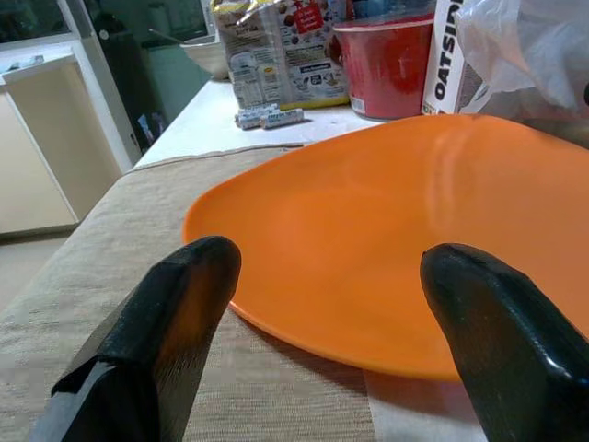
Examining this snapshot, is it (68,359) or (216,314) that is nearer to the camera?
(216,314)

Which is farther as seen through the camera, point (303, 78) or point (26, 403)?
point (303, 78)

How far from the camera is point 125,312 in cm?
6.6

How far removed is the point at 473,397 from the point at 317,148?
0.227m

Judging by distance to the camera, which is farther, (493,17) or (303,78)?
(303,78)

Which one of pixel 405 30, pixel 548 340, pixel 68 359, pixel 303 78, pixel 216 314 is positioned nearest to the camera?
pixel 548 340

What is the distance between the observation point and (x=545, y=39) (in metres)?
0.221

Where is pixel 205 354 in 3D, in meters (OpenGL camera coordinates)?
(-0.023, -0.033, -0.091)

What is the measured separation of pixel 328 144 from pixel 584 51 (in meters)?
0.174

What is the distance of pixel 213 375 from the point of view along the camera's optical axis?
13.7 cm

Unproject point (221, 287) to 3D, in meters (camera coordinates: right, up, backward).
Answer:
(-0.021, -0.018, -0.099)

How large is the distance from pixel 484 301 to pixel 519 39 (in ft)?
0.704

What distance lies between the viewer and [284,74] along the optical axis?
0.410m

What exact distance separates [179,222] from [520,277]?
208 millimetres

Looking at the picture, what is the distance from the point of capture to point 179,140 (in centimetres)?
39.5

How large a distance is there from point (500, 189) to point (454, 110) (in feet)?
0.329

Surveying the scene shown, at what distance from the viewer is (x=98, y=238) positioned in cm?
23.5

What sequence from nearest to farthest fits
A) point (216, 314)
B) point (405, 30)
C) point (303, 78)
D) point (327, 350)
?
point (216, 314), point (327, 350), point (405, 30), point (303, 78)

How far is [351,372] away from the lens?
0.434 ft

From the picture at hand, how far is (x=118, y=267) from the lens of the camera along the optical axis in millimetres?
204

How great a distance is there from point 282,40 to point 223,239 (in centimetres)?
34.7

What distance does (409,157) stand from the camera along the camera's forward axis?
266mm

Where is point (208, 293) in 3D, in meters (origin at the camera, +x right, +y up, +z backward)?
(-0.022, -0.018, -0.088)
